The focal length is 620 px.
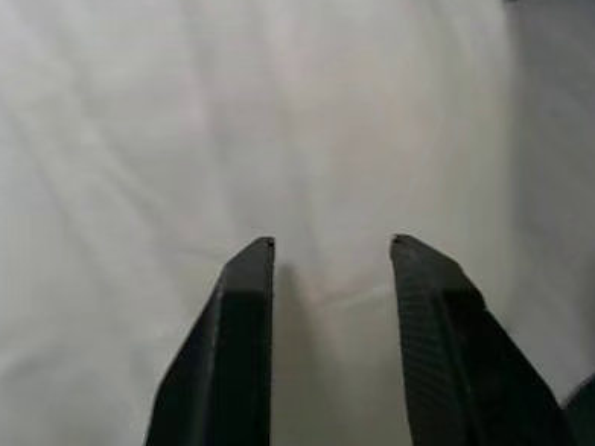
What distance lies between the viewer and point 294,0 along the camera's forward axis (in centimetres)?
14.2

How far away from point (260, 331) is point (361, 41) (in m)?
0.089

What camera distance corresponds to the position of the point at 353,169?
13.8 cm

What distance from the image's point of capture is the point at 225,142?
5.11 inches

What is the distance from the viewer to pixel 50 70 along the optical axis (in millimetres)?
121

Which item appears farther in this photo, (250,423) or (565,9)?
(565,9)

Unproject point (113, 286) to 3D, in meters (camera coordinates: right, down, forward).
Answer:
(-0.036, 0.012, 0.121)

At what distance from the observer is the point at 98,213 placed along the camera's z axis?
122 millimetres

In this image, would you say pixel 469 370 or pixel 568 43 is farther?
pixel 568 43

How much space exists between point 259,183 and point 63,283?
0.044 meters

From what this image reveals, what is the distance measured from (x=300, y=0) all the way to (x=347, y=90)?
0.024 metres

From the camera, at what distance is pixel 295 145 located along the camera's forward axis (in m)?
0.134

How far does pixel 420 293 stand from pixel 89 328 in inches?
2.57

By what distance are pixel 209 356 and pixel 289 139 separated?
2.64 inches

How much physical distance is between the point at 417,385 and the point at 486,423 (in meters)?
0.018

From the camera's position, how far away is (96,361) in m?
0.120

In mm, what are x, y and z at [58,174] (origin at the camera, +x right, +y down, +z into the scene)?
(-47, -10, 120)

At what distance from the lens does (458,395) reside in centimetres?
7.5

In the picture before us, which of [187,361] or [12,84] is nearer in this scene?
[187,361]

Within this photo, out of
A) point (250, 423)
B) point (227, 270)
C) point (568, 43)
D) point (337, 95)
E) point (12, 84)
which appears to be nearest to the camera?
point (250, 423)

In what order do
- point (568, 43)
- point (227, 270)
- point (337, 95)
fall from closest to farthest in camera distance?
point (227, 270) < point (337, 95) < point (568, 43)

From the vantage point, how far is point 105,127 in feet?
0.403

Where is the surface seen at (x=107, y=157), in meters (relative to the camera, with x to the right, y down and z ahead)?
(-0.038, -0.013, 0.123)
